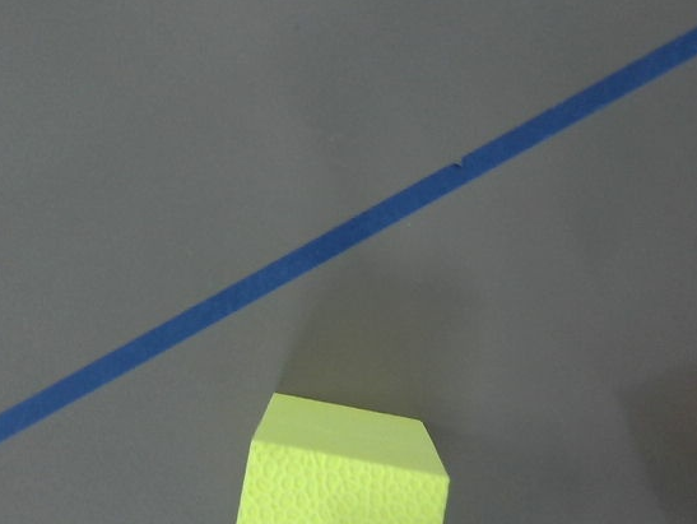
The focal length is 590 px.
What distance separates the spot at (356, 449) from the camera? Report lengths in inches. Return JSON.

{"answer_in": 7.4}

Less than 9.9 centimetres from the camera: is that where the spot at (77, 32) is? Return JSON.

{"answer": false}

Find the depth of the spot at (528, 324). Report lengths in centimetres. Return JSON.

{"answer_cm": 23.8}

